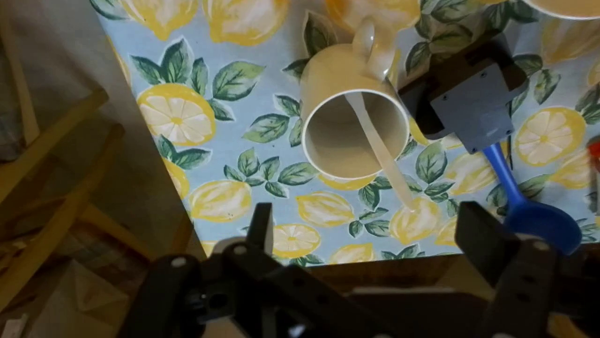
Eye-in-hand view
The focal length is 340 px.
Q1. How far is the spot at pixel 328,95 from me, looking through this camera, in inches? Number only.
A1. 9.6

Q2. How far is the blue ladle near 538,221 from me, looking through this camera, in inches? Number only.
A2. 16.8

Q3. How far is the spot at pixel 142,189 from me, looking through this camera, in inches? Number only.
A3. 58.1

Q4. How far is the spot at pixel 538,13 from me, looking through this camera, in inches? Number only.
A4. 11.9

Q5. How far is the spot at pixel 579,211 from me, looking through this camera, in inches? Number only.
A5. 17.9

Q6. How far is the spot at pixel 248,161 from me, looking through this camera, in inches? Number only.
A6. 15.7

